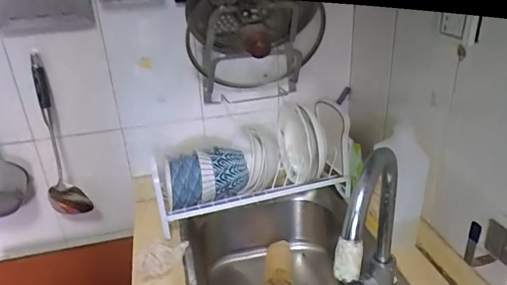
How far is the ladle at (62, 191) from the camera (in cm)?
91.2
